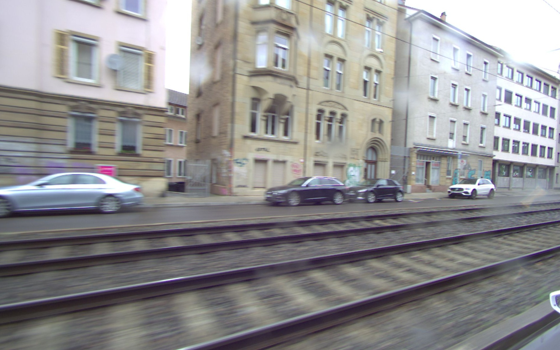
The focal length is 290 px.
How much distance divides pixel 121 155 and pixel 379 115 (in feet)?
59.6

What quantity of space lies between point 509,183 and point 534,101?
13.8 meters

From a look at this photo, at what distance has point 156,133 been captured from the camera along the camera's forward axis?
14779mm

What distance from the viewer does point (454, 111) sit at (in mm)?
28709

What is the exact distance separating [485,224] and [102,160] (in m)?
15.5

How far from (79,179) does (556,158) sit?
65.8 m

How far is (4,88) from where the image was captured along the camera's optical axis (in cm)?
1172

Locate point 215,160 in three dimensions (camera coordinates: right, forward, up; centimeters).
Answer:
(-445, 2007, 97)

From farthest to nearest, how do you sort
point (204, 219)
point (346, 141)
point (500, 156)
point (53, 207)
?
point (500, 156) > point (346, 141) > point (53, 207) > point (204, 219)

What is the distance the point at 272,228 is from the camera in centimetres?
764

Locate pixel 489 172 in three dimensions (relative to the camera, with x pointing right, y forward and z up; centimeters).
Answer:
(2687, 3739, 38)

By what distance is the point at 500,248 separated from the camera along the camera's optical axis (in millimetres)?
6259

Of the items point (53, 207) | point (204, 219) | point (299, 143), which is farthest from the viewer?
point (299, 143)

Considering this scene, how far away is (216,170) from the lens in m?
18.6

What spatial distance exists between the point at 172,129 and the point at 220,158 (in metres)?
17.6

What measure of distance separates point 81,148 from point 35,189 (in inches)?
175

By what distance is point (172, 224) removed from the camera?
7211 mm

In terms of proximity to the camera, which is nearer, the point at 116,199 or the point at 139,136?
the point at 116,199

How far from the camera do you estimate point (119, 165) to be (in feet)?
46.2

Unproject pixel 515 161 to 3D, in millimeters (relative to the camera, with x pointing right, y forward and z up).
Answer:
(32856, 40715, 1808)

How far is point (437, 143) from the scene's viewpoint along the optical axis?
89.2ft

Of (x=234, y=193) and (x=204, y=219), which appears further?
(x=234, y=193)

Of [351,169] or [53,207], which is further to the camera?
[351,169]
